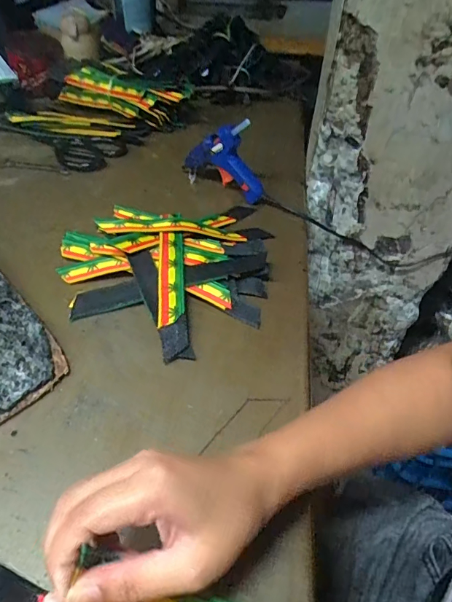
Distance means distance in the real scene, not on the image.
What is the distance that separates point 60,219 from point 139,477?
1.468 feet

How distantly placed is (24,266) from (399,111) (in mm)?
467

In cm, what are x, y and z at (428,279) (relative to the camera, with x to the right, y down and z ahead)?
(29.8, -3.2, 61.7)

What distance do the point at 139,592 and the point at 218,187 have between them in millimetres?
530

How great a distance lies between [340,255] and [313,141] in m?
0.165

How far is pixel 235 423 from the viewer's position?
1.153ft

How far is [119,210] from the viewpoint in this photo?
572mm

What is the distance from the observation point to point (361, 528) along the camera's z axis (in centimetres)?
43.3

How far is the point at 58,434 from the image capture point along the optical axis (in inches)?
13.48

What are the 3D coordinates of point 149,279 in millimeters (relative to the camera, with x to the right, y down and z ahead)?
(-82, -23, 452)

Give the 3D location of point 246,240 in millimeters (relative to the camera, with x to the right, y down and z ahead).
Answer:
(25, -77, 526)

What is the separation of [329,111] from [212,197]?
205mm

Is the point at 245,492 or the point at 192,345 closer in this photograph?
the point at 245,492

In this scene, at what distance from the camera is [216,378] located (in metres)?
0.384

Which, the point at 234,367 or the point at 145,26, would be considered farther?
the point at 145,26

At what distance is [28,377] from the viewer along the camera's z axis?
365 mm

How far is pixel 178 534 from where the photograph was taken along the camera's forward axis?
215 millimetres

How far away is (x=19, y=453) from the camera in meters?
0.328

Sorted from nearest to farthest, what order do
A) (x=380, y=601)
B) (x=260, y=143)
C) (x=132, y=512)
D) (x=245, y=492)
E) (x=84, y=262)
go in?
(x=132, y=512) < (x=245, y=492) < (x=380, y=601) < (x=84, y=262) < (x=260, y=143)

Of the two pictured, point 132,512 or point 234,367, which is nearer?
point 132,512

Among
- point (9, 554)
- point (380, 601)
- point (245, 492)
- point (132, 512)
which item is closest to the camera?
point (132, 512)

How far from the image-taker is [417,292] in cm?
63.7

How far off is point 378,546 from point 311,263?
0.390 meters
